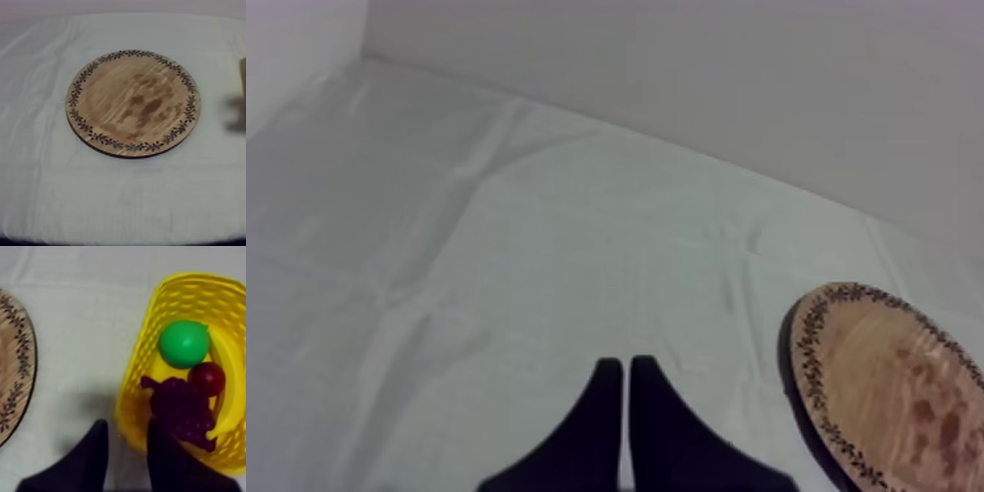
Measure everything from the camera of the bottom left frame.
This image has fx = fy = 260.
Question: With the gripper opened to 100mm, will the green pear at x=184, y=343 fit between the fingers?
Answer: yep

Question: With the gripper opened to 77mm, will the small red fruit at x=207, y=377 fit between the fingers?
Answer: yep

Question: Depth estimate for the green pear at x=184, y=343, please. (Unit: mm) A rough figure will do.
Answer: around 296mm

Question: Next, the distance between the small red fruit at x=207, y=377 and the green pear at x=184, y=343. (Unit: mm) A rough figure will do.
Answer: around 50mm

